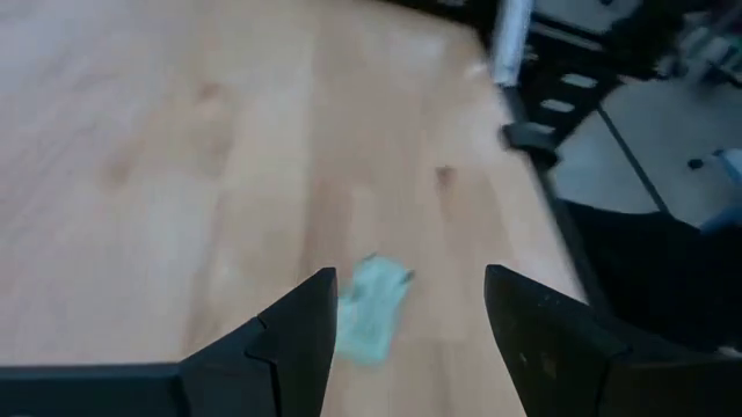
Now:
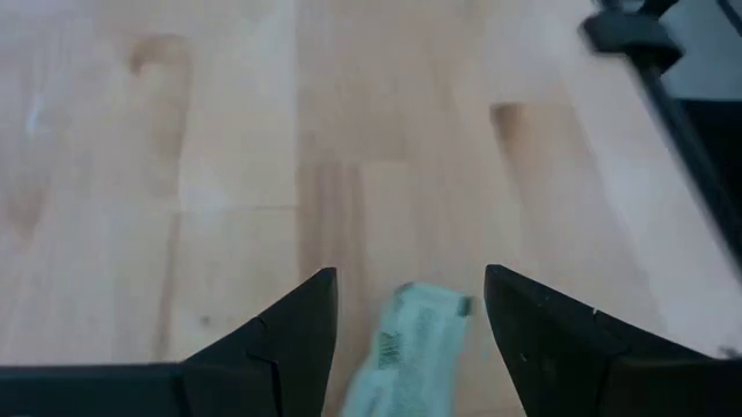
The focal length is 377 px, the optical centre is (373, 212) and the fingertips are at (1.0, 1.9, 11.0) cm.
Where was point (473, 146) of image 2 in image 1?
[421, 190]
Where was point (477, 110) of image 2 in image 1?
[425, 168]
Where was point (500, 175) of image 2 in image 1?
[437, 211]
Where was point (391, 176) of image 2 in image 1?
[367, 199]
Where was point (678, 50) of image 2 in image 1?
[558, 156]
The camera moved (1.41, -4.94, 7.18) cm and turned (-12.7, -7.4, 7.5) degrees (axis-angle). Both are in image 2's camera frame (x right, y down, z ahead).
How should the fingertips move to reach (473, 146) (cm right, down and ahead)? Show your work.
Match in image 1: (421, 190)
Lens distortion: small
Without the rotation = (421, 190) rotated by (12.7, 7.4, -7.5) degrees = (465, 92)
Shift in y = 92 - 146 = -54 px
Pixels from centre = 92 - 212 = -120 px
Depth = (focal length * move down - pixels from centre * move ahead) / shift = (377 * (-4.94) - (-120) * 7.18) / (-54) = (-1862.38 - (-861.6)) / (-54) = -1000.78 / (-54) = 18.5 cm
Right of the camera = (x - centre x) * depth / focal length = (473 - 373) * 18.5 / 377 = 4.9 cm
Down from the camera = (y - centre y) * depth / focal length = (146 - 212) * 18.5 / 377 = -3.2 cm
From the fingertips = (right, down, depth) - fingertips = (4.9, -3.2, 18.5) - (1.0, 1.9, 11.0) = (3.9, -5.1, 7.5) cm
Is that point where the fingertips would close? no
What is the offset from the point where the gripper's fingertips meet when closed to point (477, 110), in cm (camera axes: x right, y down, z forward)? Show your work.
Match in image 1: (425, 168)
Lens distortion: small
Without the rotation = (425, 168) rotated by (12.7, 7.4, -7.5) degrees = (468, 67)
Shift in y = 67 - 110 = -43 px
Pixels from centre = 67 - 212 = -145 px
Depth = (focal length * move down - pixels from centre * move ahead) / shift = (377 * (-4.94) - (-145) * 7.18) / (-43) = (-1862.38 - (-1041.1)) / (-43) = -821.28 / (-43) = 19.1 cm
Right of the camera = (x - centre x) * depth / focal length = (477 - 373) * 19.1 / 377 = 5.3 cm
Down from the camera = (y - centre y) * depth / focal length = (110 - 212) * 19.1 / 377 = -5.2 cm
From the fingertips = (right, down, depth) - fingertips = (5.3, -5.2, 19.1) - (1.0, 1.9, 11.0) = (4.3, -7.1, 8.1) cm
Is that point where the fingertips would close? no
